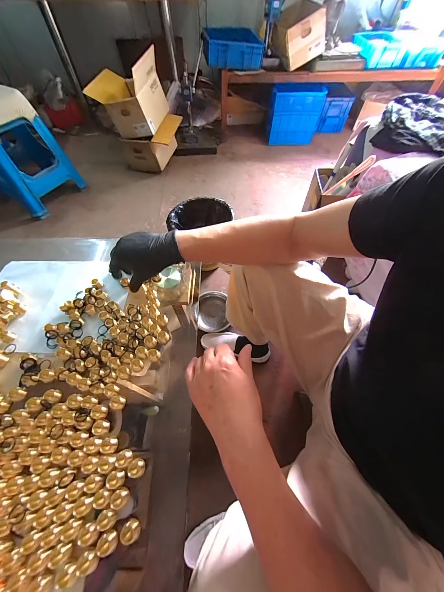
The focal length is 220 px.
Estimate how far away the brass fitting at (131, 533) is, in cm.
27.3
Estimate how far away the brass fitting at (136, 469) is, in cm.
30.4
